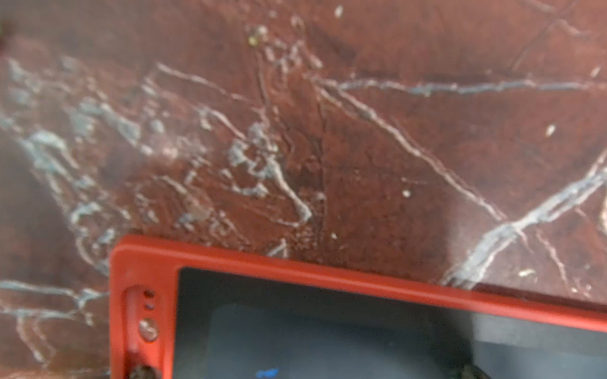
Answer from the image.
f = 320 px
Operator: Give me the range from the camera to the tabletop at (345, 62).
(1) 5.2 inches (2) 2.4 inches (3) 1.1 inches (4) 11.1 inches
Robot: (2)
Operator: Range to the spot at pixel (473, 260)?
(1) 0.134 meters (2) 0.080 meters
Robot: (2)
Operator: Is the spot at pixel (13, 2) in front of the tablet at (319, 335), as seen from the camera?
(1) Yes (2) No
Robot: (1)
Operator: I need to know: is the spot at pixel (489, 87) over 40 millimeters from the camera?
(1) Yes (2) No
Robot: (1)
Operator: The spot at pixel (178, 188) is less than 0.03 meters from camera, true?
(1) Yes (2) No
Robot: (2)
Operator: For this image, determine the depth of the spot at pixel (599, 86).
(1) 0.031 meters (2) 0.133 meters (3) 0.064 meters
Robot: (3)
